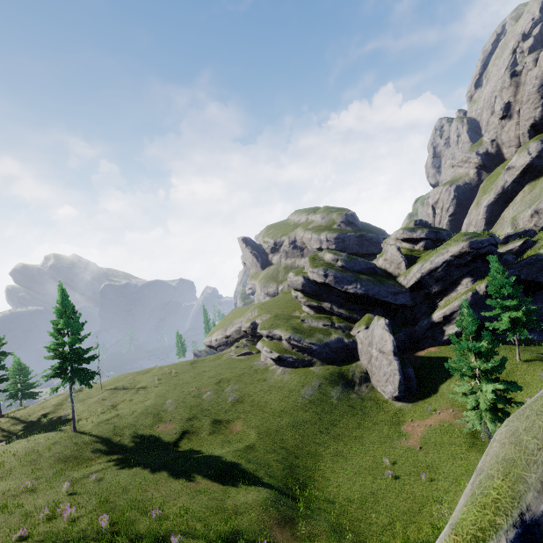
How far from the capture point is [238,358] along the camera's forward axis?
47486 millimetres

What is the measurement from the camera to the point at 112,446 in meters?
26.7

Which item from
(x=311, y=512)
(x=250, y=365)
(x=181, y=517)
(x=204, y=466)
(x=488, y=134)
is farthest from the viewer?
(x=488, y=134)

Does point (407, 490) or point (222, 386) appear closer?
point (407, 490)

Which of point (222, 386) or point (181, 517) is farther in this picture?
point (222, 386)

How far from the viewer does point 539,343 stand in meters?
32.0

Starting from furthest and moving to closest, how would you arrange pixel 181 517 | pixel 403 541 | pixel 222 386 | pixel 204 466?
pixel 222 386 > pixel 204 466 > pixel 181 517 > pixel 403 541

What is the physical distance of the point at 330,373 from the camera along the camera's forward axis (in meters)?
35.6

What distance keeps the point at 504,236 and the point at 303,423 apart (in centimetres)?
3758

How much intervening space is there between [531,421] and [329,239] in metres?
61.8

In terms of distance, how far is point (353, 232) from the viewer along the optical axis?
216 feet

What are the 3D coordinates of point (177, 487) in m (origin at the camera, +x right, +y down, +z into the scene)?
(-6.78, 15.66, 20.53)

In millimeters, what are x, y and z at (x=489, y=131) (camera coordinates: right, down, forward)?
(53235, -34129, 68097)

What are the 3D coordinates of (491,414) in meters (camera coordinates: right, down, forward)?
(14.08, 9.13, 17.97)

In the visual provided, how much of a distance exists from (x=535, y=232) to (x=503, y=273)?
18.1 metres

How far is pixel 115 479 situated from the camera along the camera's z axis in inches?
835

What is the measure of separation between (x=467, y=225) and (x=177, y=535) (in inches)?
2895

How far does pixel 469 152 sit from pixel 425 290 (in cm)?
5453

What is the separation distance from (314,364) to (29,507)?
1151 inches

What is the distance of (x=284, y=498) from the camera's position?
19.5 metres

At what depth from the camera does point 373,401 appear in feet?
104

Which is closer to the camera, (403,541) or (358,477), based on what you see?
(403,541)

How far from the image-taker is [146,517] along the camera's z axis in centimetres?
1702
